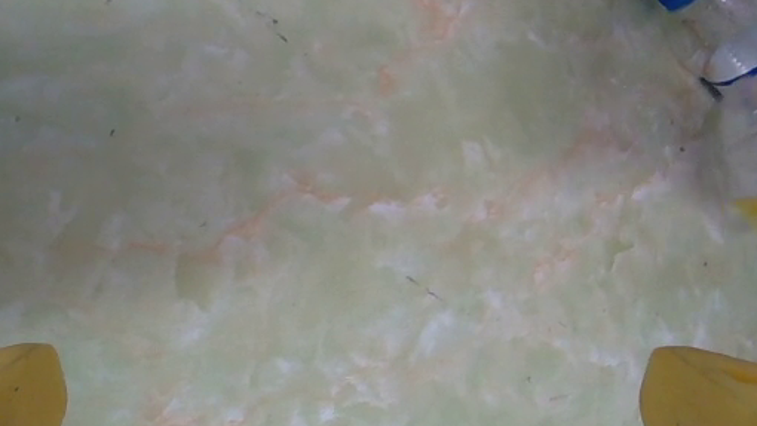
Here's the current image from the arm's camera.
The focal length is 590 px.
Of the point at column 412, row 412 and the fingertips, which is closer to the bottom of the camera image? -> the point at column 412, row 412
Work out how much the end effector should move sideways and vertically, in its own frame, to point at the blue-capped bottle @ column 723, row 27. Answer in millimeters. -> 240mm to the right / 37mm down
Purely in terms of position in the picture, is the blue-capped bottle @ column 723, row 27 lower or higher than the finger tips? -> higher
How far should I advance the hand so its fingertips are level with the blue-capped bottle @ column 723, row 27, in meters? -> 0.306m
